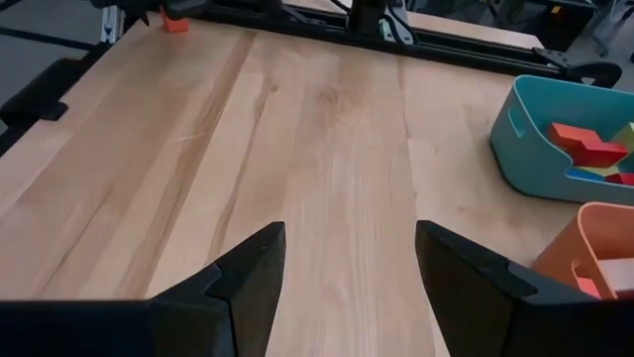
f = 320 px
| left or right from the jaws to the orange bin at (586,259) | right |
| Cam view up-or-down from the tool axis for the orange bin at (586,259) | down |
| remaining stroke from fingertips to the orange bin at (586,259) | 11.2 cm |
